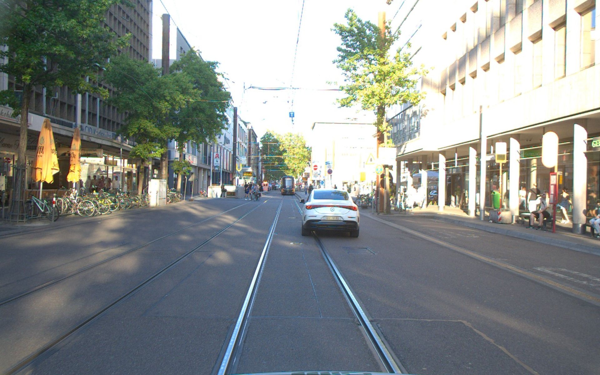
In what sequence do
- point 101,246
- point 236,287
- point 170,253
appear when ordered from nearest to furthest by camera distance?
1. point 236,287
2. point 170,253
3. point 101,246

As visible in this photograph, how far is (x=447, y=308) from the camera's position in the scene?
6.71 metres

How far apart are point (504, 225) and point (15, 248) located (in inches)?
657

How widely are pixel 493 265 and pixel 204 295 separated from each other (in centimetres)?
675

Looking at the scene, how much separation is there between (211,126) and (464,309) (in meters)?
35.6

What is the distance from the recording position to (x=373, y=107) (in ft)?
91.8

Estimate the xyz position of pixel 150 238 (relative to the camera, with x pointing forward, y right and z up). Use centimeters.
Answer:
(1467, -448, -150)

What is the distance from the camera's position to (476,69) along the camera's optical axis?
88.0 ft

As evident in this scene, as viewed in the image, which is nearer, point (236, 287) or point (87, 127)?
point (236, 287)

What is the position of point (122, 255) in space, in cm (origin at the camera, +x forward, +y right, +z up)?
(1125, -407, -150)

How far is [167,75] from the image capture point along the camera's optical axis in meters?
35.2

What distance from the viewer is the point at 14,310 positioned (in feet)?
20.0

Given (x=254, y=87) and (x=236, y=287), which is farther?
(x=254, y=87)

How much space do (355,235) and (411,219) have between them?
1093 cm

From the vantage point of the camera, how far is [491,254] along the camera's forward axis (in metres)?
12.9

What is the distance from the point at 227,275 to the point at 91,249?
185 inches

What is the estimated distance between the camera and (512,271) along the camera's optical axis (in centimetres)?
1012

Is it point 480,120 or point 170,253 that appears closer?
point 170,253

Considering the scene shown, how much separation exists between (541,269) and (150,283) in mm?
7773

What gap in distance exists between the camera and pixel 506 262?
453 inches

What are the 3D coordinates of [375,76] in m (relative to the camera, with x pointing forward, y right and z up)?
(30.46, 4.28, 6.23)

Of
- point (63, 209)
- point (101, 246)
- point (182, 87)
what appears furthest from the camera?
point (182, 87)

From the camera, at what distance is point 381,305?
22.0ft
